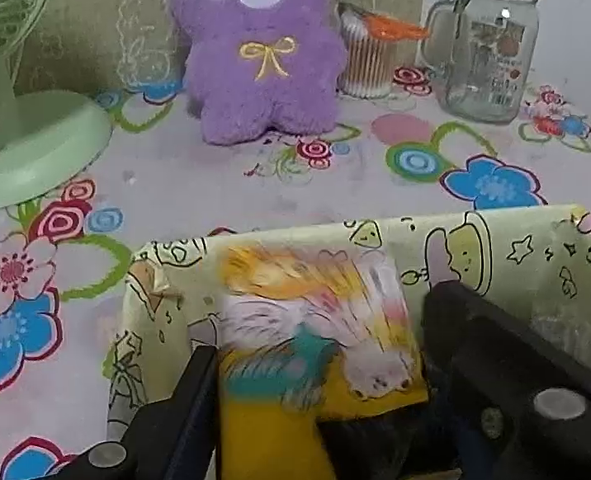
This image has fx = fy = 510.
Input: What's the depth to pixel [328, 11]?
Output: ~15.9 inches
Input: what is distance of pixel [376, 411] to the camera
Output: ~3.7 inches
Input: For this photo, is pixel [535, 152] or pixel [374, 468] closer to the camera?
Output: pixel [374, 468]
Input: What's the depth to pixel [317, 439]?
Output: ~3.6 inches
